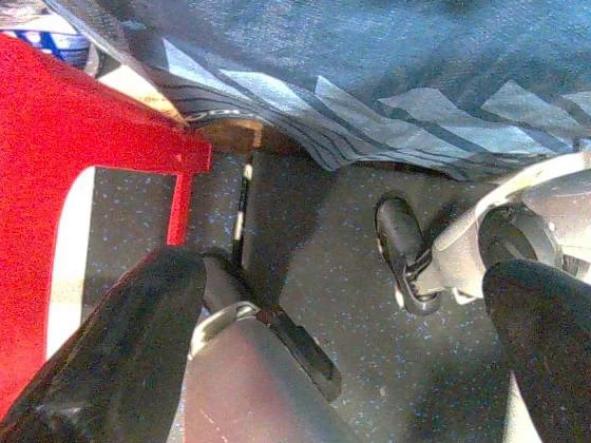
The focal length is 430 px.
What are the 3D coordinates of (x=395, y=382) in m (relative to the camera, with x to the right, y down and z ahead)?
(0.161, 0.261, 0.684)

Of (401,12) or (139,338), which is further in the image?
(401,12)

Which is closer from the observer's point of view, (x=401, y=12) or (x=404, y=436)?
(x=401, y=12)

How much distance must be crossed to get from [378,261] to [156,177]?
353mm

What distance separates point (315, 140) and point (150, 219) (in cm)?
27.5

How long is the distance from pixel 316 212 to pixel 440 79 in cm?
41.2

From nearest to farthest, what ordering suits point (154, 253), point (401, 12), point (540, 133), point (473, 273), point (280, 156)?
point (154, 253)
point (401, 12)
point (540, 133)
point (473, 273)
point (280, 156)

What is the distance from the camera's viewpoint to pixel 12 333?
21.4 centimetres

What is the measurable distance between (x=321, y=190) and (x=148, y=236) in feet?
0.86

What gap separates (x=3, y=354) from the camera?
0.21 metres

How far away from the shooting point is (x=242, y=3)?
20.7cm

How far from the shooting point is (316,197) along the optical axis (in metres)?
0.66

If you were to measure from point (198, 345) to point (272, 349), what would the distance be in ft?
0.17

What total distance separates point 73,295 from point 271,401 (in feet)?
1.75

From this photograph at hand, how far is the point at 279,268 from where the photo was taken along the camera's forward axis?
66.0cm

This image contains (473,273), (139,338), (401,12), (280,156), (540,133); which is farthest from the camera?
(280,156)

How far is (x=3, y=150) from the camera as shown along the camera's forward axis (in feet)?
0.64

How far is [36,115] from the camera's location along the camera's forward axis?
21.4cm

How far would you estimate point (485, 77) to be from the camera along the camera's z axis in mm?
256

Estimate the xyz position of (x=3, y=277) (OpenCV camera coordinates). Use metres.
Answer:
(-0.137, 0.027, 0.205)

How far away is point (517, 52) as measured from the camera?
0.23 meters

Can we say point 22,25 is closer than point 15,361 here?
No

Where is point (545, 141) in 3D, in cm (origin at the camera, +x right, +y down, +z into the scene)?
(19.8, -6.3, 33.4)
